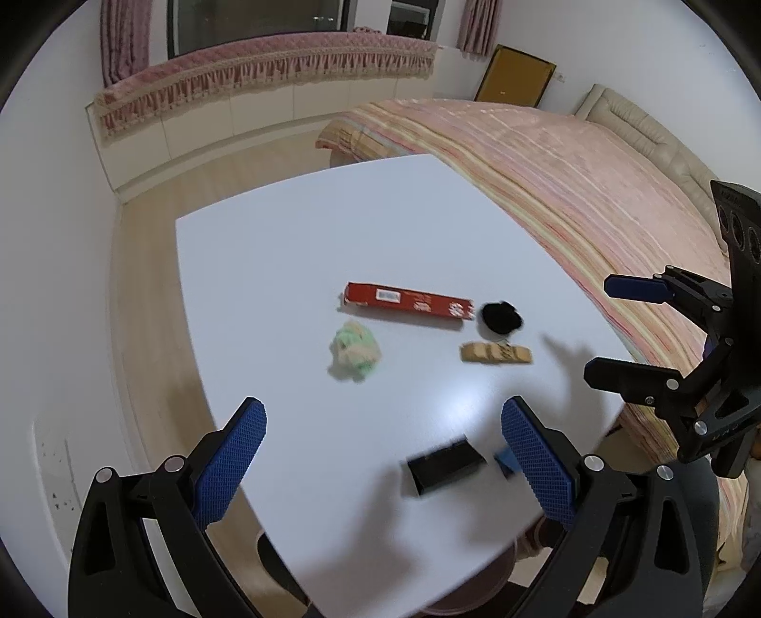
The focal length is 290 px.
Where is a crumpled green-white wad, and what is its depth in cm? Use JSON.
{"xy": [356, 351], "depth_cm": 17.6}
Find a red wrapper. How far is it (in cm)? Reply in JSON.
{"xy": [407, 300], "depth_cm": 20.4}
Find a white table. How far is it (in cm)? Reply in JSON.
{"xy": [295, 247], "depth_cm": 23.5}
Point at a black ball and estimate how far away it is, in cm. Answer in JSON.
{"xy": [500, 317], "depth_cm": 20.9}
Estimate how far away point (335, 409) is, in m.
0.171
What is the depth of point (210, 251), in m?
0.223
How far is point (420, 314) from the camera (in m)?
0.215
